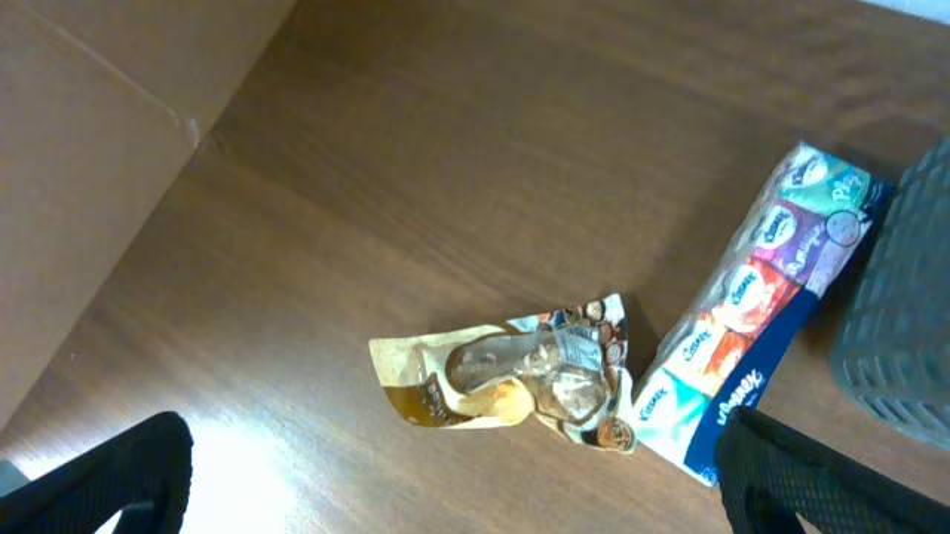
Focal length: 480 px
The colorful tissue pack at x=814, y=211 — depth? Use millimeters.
It's about 361 mm away.
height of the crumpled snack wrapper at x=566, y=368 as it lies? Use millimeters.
It's 62 mm tall.
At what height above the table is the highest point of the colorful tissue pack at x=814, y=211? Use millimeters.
It reaches 65 mm.
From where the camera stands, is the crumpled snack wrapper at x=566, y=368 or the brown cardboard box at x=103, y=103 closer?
The crumpled snack wrapper, by the look of it.
